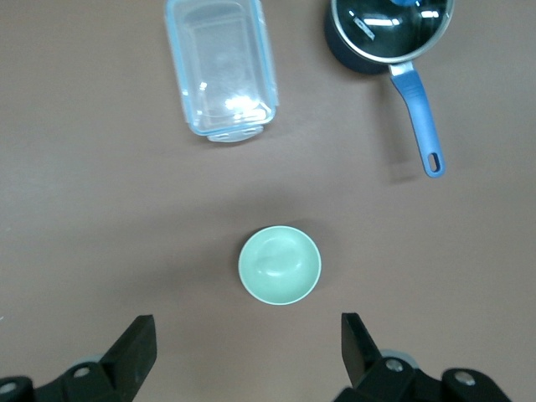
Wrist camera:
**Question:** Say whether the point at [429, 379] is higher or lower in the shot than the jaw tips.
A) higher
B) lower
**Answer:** B) lower

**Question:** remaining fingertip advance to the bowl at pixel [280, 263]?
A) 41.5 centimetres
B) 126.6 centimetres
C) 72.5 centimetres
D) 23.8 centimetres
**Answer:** A) 41.5 centimetres

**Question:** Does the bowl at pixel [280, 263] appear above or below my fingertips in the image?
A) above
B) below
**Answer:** A) above

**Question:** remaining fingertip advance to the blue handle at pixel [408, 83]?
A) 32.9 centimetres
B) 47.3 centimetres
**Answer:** A) 32.9 centimetres

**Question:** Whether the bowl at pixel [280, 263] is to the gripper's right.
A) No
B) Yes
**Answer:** B) Yes

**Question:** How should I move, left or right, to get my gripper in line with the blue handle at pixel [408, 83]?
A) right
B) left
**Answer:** A) right

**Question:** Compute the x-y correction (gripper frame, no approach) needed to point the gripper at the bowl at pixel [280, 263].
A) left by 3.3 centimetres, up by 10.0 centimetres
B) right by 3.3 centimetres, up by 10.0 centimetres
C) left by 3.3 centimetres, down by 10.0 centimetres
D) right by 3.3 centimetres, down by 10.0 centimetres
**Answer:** D) right by 3.3 centimetres, down by 10.0 centimetres

